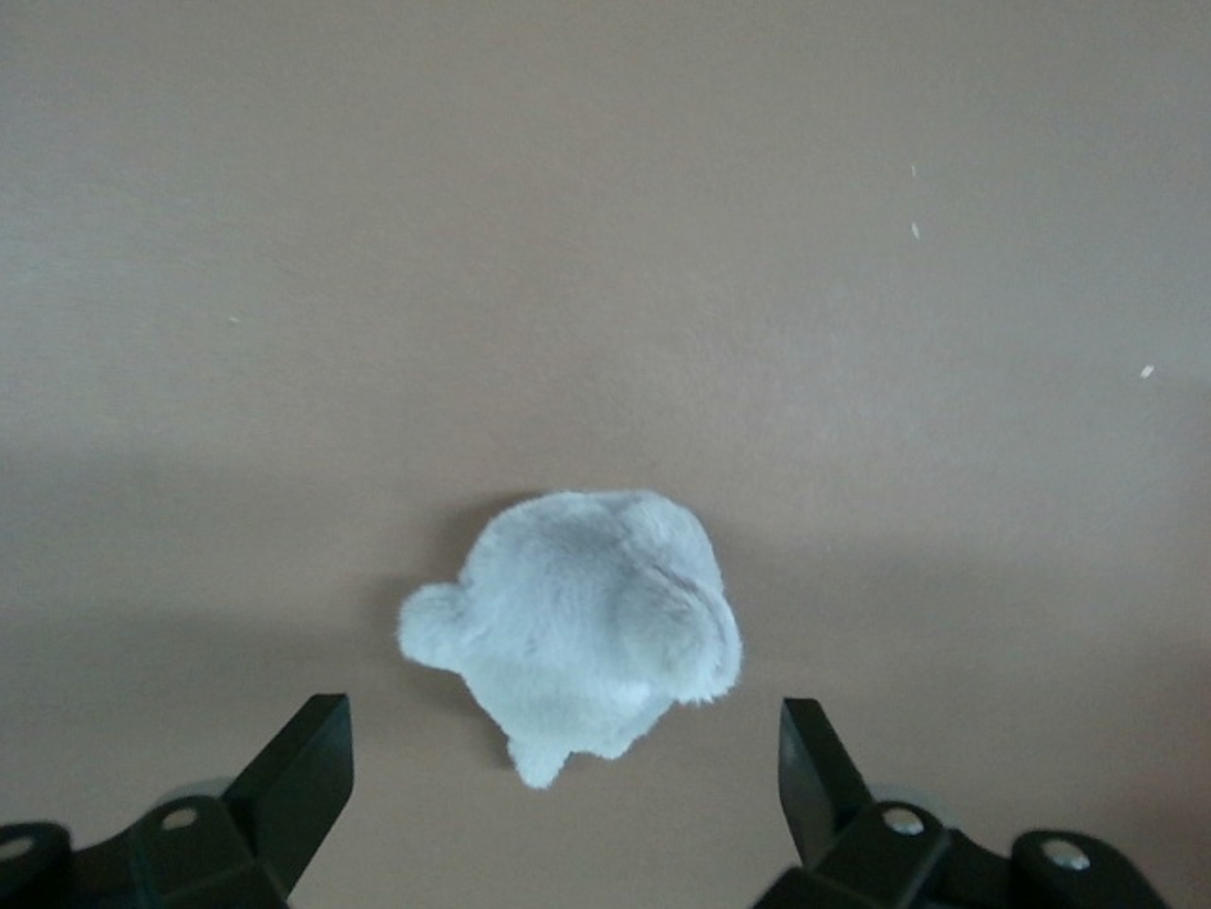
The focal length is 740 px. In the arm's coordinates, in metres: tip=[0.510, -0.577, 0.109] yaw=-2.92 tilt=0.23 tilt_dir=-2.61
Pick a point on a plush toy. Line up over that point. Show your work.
Plush toy: pixel (581, 620)
Spot straight below the gripper: (539, 674)
Error right in the picture ≈ 0.012 m
Error up in the picture ≈ 0.017 m
Picture right, in the arm's axes = (cos(yaw), sin(yaw)) = (cos(-2.92), sin(-2.92)) = (-0.976, -0.220)
Picture up, in the arm's axes = (-sin(yaw), cos(yaw)) = (0.220, -0.976)
Move = error right · picture right + error up · picture up = 0.012 · (-0.976, -0.220) + 0.017 · (0.220, -0.976) = (-0.008, -0.019) m
Goal = tip + move = (0.510, -0.577) + (-0.008, -0.019) = (0.502, -0.596) m
Distance to move = √((-0.008)² + (-0.019)²) = 0.021 m
Already lined up (within 0.02 m)? 0.021 ≥ 0.02, so no
